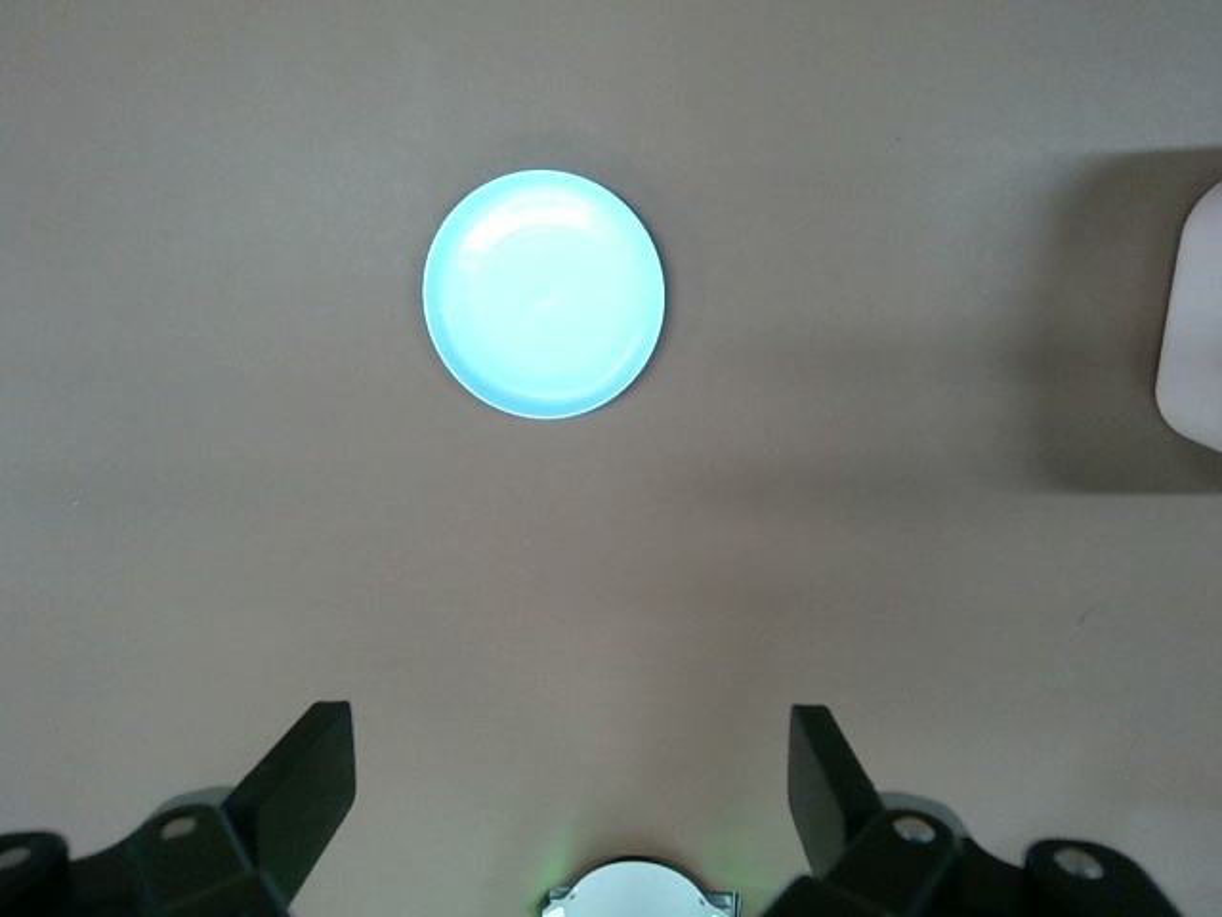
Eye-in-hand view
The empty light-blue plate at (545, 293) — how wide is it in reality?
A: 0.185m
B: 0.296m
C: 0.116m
A

